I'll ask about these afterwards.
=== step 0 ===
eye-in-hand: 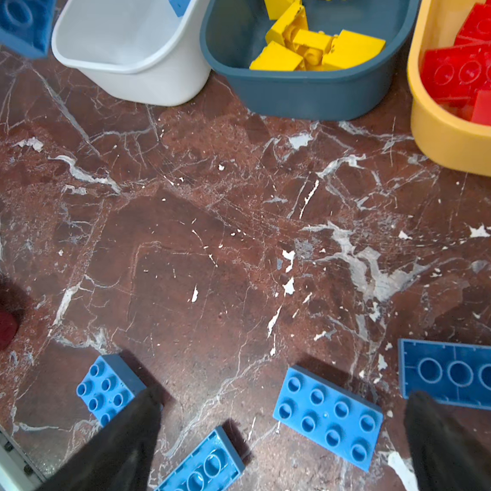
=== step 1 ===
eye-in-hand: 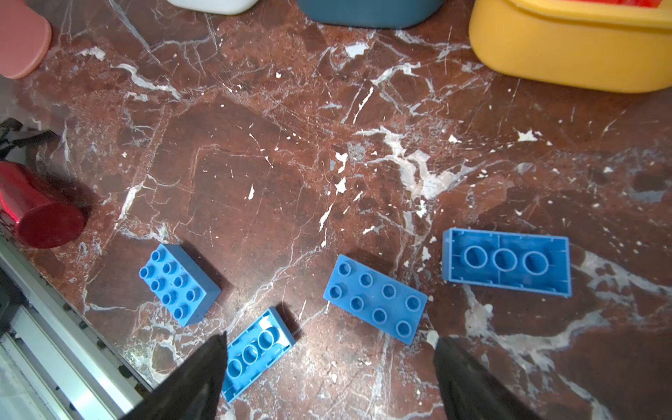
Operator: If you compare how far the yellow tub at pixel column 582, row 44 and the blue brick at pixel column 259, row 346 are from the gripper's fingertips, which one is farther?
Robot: The yellow tub
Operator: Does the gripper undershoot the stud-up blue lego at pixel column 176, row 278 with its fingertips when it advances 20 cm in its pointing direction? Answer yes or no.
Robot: No
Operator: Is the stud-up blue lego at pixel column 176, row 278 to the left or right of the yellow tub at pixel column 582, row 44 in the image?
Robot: Left
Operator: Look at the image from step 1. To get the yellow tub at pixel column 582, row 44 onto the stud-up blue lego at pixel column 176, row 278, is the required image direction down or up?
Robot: Down
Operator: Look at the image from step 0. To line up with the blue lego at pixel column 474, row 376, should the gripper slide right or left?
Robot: Right
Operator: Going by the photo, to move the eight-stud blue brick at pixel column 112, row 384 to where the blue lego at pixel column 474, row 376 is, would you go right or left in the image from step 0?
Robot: Right
